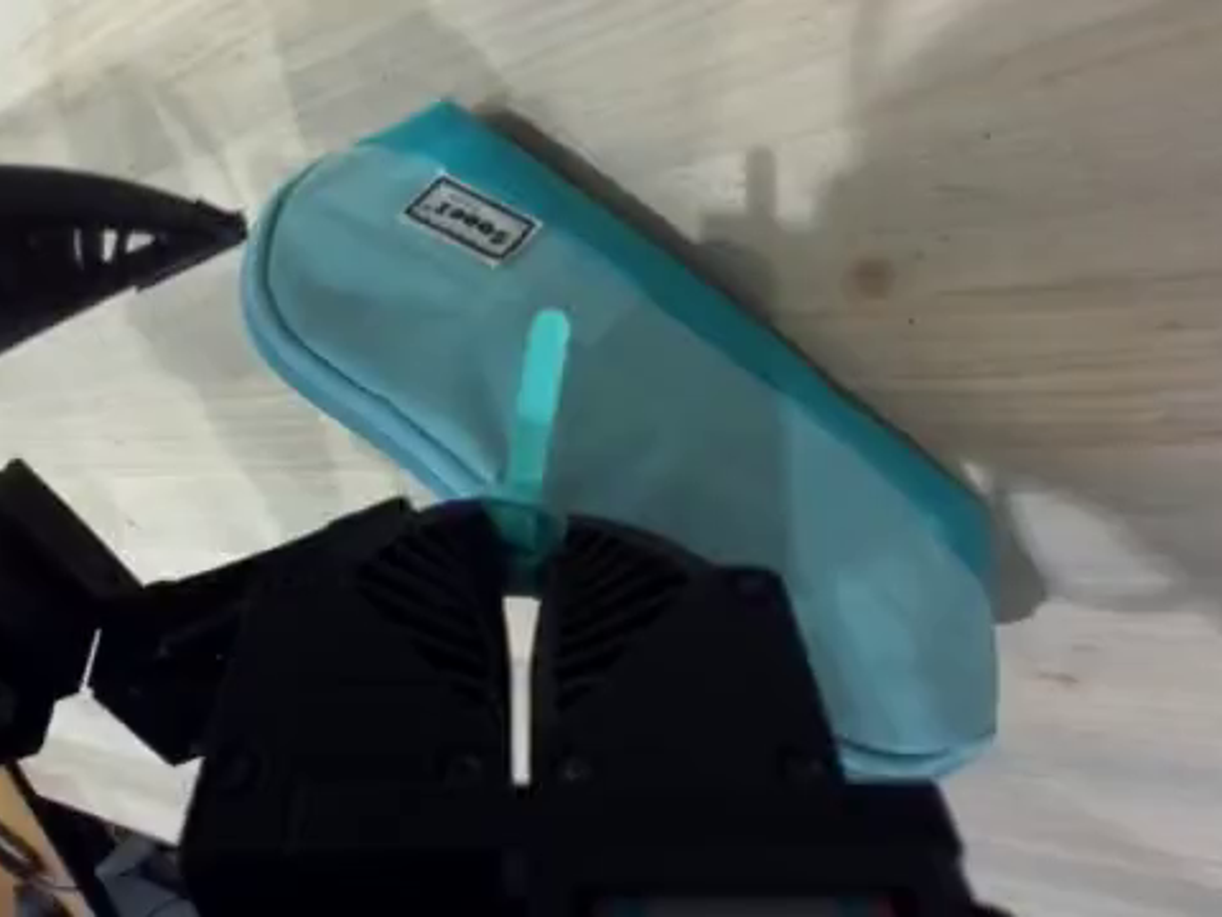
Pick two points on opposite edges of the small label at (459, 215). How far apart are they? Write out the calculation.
Real size: about 3.2 cm
Opposite edges: (421, 196), (521, 246)
Apparent size = sqrt((521 - 421)^2 + (246 - 196)^2) = 112 px
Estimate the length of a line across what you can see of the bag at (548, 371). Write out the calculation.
Real size: about 22.6 cm
Opposite edges: (291, 184), (993, 695)
Apparent size = sqrt((993 - 291)^2 + (695 - 184)^2) = 868 px
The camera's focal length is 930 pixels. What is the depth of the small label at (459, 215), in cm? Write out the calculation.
Depth = focal length * real size / apparent size = 930 * 3.2 / 112 = 26.6 cm
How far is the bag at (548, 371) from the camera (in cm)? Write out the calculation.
Depth = focal length * real size / apparent size = 930 * 22.6 / 868 = 24.2 cm
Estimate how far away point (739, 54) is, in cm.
24.0
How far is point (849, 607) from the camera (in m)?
0.228
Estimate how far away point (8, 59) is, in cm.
39.6
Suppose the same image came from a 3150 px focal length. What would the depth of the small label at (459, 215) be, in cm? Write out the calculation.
Depth = focal length * real size / apparent size = 3150 * 3.2 / 112 = 90.0 cm
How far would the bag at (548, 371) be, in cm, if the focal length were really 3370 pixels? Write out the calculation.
Depth = focal length * real size / apparent size = 3370 * 22.6 / 868 = 87.7 cm
